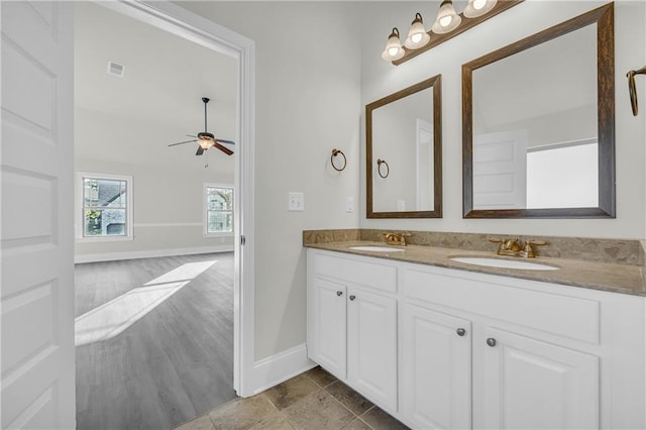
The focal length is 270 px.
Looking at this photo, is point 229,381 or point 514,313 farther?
point 229,381

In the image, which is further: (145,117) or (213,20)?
(145,117)

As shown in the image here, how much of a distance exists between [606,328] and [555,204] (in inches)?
28.4

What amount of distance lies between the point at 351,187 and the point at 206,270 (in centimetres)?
413

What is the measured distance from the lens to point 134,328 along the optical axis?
2504 mm

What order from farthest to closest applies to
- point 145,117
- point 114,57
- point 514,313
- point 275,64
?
point 145,117, point 114,57, point 275,64, point 514,313

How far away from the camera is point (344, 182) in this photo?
83.8 inches

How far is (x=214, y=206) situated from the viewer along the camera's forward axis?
786 cm

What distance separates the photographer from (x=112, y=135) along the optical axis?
5.66 metres

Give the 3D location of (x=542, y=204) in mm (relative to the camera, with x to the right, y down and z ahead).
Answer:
(1090, -53, 1352)

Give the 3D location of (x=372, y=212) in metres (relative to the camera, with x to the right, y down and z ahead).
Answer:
(0.39, -0.02, 2.14)

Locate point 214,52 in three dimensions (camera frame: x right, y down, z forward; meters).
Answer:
(-1.21, -1.81, 3.04)

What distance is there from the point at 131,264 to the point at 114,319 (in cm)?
367

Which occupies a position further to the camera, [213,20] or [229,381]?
[229,381]

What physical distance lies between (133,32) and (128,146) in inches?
162

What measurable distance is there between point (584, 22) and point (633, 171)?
703 millimetres

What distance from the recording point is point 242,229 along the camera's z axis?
160 centimetres

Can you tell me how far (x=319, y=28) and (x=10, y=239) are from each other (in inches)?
81.0

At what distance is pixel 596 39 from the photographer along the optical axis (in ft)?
3.97

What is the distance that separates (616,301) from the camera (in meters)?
0.77

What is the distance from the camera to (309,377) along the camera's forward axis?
1789mm

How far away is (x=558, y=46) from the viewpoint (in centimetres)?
131

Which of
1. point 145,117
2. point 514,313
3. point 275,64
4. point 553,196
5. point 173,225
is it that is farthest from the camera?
point 173,225
